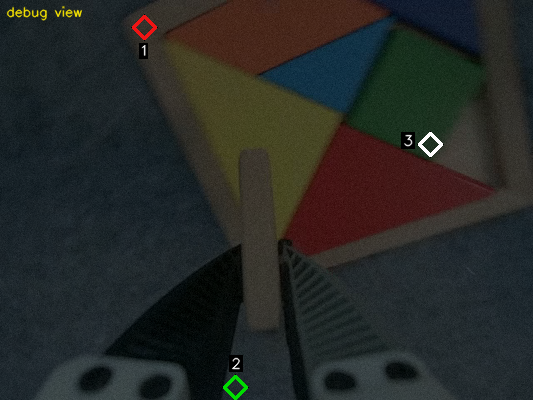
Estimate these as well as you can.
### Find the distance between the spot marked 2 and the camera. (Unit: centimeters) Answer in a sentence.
I'd estimate 20.6 centimetres.

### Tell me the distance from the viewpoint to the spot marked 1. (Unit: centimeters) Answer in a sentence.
It's about 12.9 centimetres away.

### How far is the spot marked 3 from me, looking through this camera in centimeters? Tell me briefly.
Somewhere near 13.6 centimetres.

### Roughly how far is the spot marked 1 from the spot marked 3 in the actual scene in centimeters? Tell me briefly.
Looks like 10.8 centimetres.

